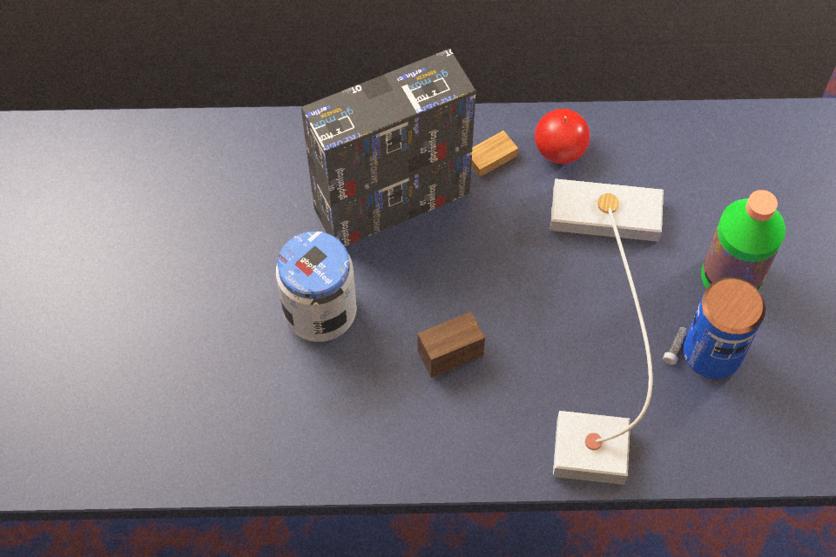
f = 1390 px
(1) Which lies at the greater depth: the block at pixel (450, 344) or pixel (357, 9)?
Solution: pixel (357, 9)
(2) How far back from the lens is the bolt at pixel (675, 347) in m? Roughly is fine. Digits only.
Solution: 1.5
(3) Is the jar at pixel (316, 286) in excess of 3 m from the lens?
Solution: No.
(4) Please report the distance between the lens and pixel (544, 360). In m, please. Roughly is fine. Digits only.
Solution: 1.5
